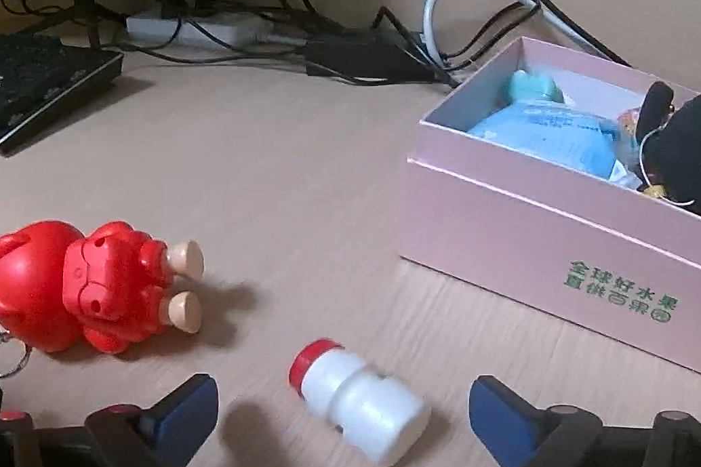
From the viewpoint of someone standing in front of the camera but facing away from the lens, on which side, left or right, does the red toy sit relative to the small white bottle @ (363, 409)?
Left

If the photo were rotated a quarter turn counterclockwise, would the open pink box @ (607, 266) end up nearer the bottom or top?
Top

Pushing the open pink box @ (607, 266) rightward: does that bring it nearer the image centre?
No

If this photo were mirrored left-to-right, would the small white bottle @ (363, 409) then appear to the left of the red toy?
Yes

